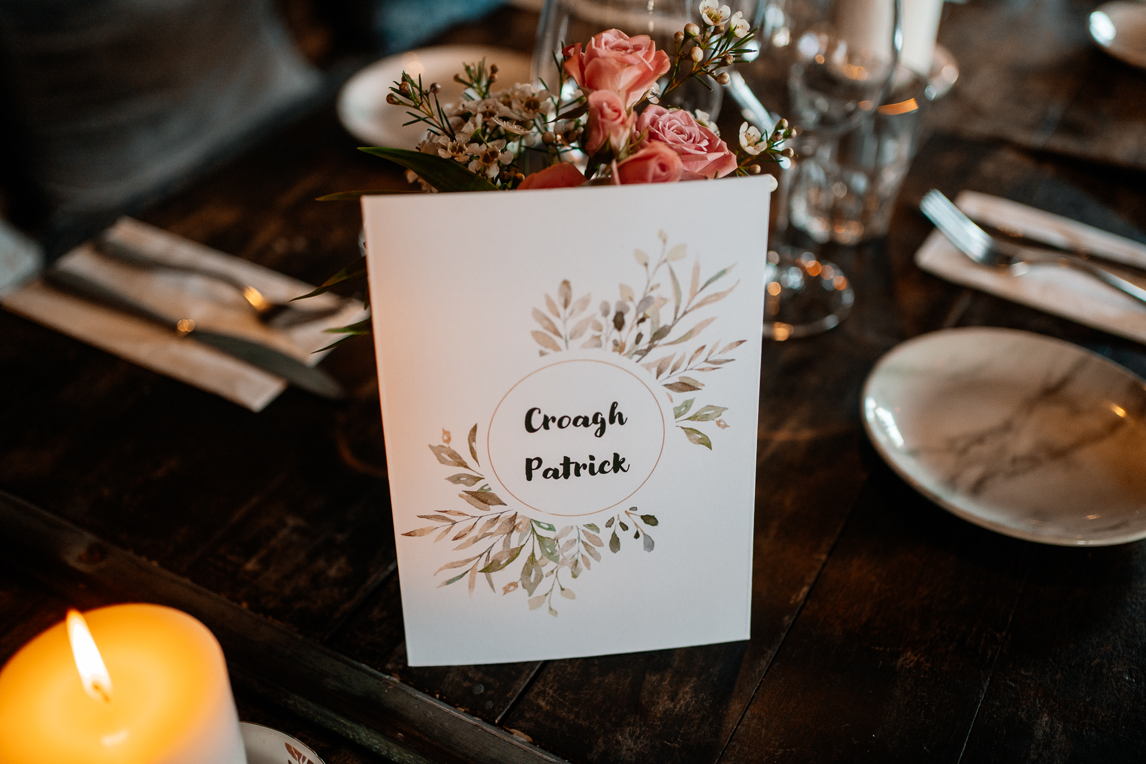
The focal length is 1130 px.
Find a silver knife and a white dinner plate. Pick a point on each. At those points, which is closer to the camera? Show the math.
Silver knife: at (204, 337), depth ≈ 64.0 cm
White dinner plate: at (432, 68), depth ≈ 86.6 cm
Depths: 64.0 < 86.6
Closer to the camera: silver knife
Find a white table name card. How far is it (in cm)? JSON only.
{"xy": [572, 413], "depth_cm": 45.5}
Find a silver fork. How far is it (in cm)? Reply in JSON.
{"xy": [244, 289], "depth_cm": 66.5}
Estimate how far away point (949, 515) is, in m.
0.55
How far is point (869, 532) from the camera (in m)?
0.55
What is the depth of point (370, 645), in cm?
50.1
